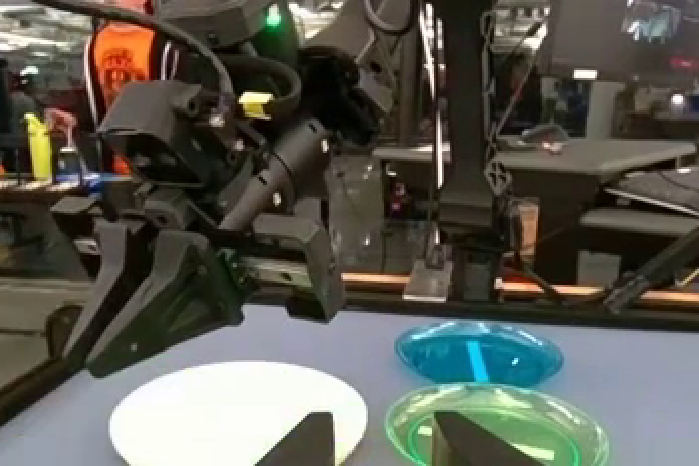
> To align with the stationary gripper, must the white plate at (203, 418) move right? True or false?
true
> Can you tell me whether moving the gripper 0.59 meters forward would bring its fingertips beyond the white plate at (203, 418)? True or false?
true
